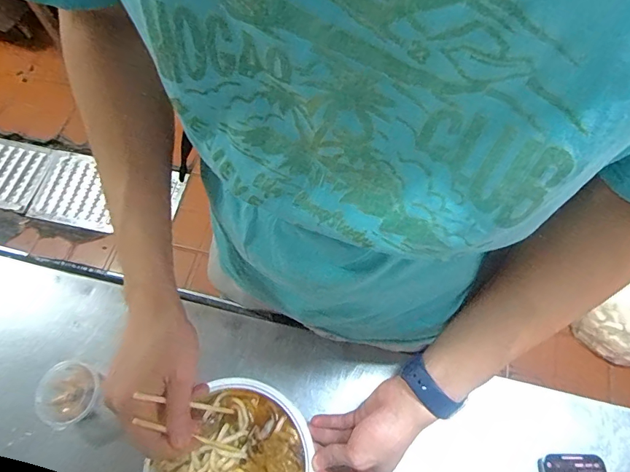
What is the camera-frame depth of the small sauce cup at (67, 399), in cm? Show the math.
Edges: (65, 360), (65, 428)
True size across the line of sight ≈ 8.0 cm
Size in the image = 428 - 360 = 68 px
Focal length ≈ 410 px
Depth = focal length * true size / size in the image = 410 * 8.0 / 68 = 48.2 cm
